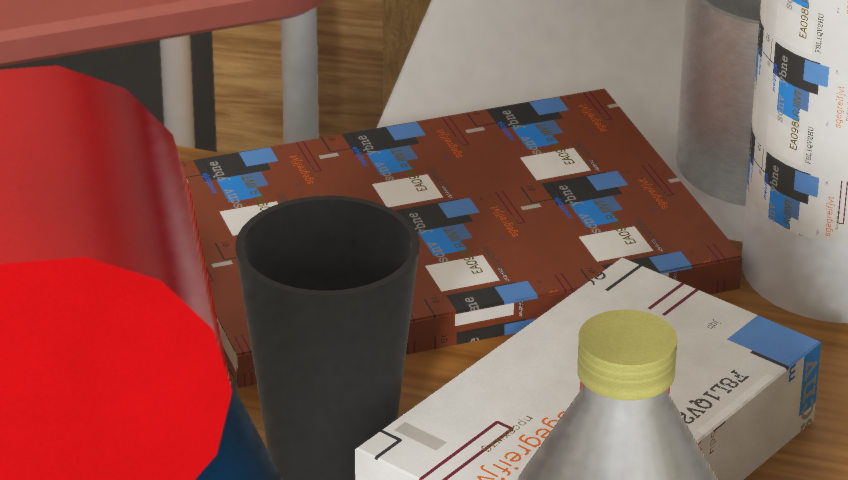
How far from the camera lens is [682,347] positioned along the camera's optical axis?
115.2 cm

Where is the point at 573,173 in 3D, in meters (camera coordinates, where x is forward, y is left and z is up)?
(1.310, -0.068, 0.030)

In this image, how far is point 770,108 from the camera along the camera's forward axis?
121.0 cm

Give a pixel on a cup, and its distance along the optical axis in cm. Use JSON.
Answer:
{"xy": [331, 335], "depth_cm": 108.4}

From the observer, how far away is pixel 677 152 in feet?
4.43

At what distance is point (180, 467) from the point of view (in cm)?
56.9

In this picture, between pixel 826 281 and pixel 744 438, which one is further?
pixel 826 281

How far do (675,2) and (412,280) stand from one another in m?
0.44

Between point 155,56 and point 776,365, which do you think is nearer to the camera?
point 776,365

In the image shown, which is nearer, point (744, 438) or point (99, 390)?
point (99, 390)

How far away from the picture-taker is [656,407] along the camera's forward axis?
879mm

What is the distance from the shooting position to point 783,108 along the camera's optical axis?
1.20m

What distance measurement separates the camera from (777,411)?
1147mm

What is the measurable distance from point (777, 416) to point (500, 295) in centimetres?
14.1

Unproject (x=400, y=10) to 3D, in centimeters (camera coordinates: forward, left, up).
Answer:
(243.5, 2.0, 19.4)

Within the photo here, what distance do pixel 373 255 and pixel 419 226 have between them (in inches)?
5.51

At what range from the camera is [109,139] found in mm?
584

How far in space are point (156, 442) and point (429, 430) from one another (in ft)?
1.78
